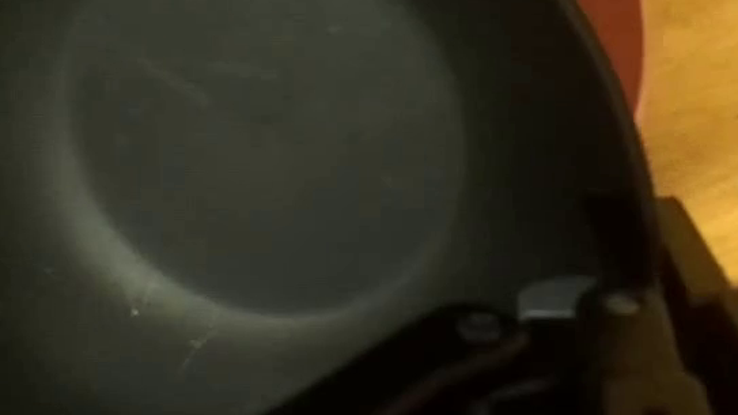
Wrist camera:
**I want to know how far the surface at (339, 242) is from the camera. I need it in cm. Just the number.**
23.5

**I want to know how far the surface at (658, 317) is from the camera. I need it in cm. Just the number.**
12.4

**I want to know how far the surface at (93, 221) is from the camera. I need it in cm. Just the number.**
23.9

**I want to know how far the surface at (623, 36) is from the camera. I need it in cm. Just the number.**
25.8

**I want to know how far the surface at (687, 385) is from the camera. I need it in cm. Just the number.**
10.2

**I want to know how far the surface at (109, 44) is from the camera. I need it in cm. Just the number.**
22.1

